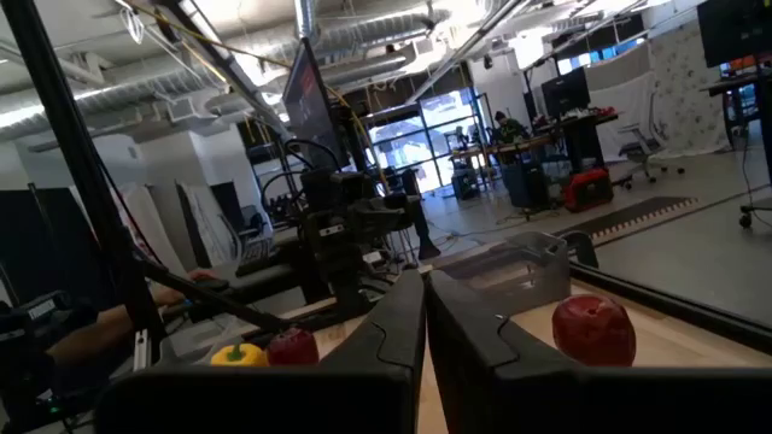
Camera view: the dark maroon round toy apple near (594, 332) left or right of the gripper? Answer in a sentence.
To grasp the dark maroon round toy apple near (594, 332), the jaws have to slide right.
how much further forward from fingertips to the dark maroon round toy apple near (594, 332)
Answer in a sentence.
Only counting the approach direction, the dark maroon round toy apple near (594, 332) is forward of the fingertip plane by 20.2 centimetres.
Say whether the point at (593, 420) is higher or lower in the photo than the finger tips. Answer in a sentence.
In the photo, the point at (593, 420) appears lower than the finger tips.
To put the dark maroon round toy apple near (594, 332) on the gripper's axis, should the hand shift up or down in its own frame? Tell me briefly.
It's down in the gripper's frame.
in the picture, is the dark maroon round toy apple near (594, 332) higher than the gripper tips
No.
